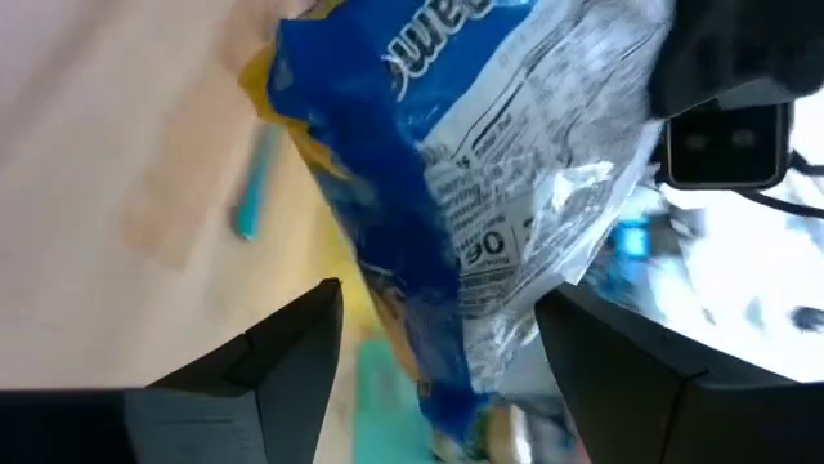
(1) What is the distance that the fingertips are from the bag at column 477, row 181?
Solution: Around 1.6 in, I'd say.
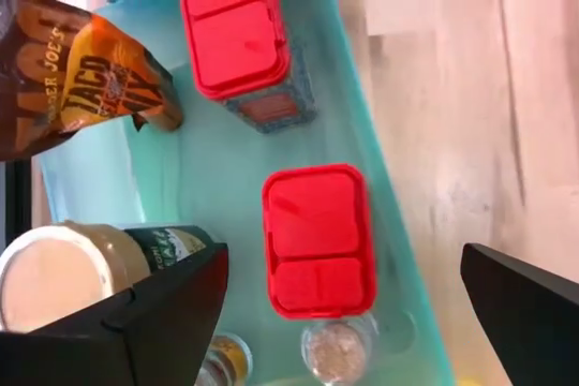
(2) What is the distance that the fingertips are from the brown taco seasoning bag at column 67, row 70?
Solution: Around 7.6 in, I'd say.
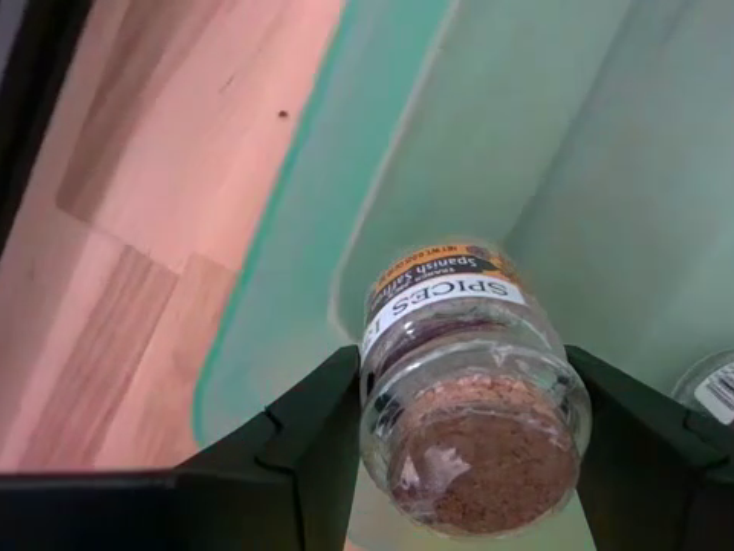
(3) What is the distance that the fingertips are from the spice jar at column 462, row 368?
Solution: Around 1.5 in, I'd say.
